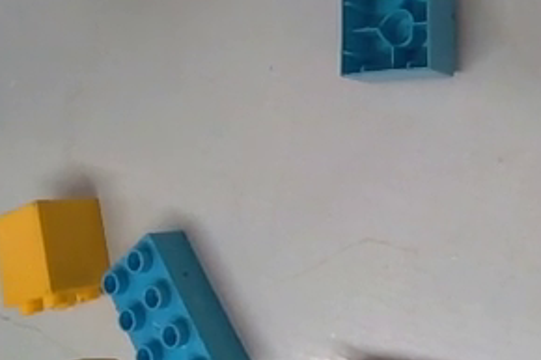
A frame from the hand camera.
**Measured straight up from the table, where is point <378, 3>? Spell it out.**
fifteen millimetres

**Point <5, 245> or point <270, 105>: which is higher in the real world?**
point <5, 245>

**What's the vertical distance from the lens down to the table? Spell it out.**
two hundred twenty-two millimetres

